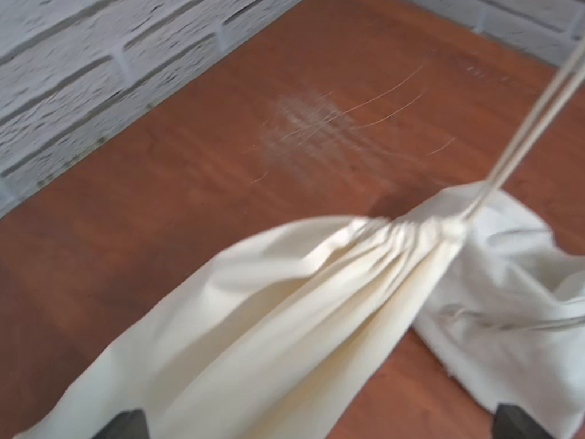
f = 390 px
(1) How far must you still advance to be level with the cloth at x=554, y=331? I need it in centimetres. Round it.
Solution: 10 centimetres or so.
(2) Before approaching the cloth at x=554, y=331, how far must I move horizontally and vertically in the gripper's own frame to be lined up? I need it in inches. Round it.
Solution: The alignment correction needed for the cloth at x=554, y=331 in the tool frame is 5 inches to the right and 3 inches down.
